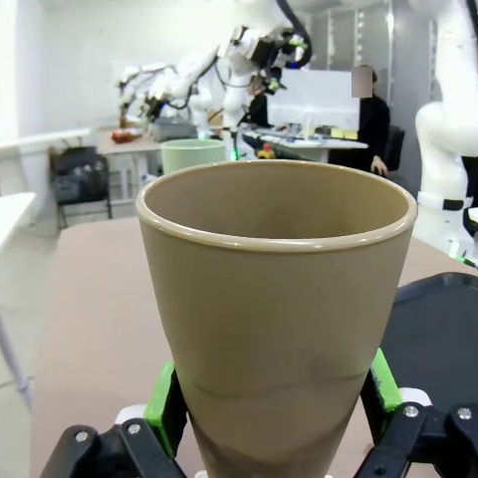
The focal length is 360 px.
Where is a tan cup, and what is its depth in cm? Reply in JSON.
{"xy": [276, 258], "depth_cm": 6.7}
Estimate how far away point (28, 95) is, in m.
3.131
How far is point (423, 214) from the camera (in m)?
0.749
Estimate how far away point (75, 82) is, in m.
4.187
